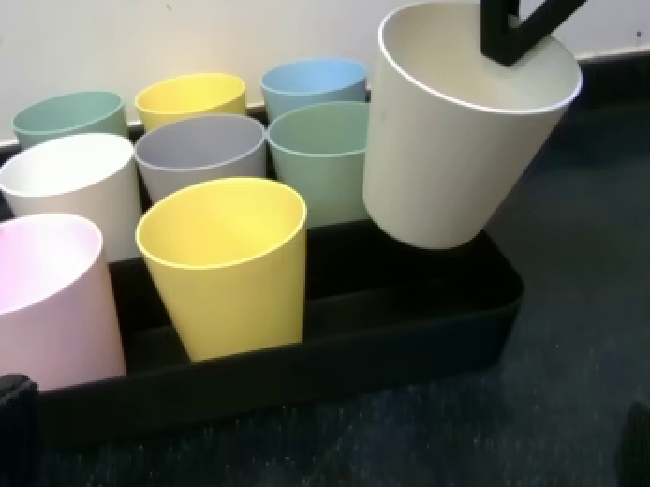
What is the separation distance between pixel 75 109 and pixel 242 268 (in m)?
0.282

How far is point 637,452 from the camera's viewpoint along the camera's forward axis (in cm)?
8.8

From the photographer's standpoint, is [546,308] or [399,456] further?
[546,308]

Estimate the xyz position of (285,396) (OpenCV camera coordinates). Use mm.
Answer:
(-19, 73, 290)

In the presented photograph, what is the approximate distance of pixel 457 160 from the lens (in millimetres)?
231

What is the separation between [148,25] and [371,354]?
33.0 cm

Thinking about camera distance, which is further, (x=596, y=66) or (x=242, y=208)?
(x=596, y=66)

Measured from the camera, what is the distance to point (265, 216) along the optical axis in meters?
0.304

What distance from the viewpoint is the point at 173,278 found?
256mm

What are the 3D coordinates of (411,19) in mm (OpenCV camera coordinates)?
(35, -90, 245)

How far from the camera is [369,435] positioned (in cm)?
28.2

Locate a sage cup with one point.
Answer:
[70, 115]

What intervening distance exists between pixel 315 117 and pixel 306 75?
65 mm

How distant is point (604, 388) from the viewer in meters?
0.296

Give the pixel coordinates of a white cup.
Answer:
(70, 188)

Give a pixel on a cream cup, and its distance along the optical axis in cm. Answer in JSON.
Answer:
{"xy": [461, 124], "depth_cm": 21.9}

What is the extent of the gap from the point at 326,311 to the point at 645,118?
1.246ft

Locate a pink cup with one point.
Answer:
(21, 300)

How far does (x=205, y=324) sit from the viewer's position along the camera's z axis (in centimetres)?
27.1

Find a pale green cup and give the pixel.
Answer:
(321, 152)

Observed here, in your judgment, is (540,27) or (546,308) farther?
(546,308)

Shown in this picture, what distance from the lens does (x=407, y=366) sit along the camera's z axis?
0.295m

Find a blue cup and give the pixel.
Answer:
(311, 85)
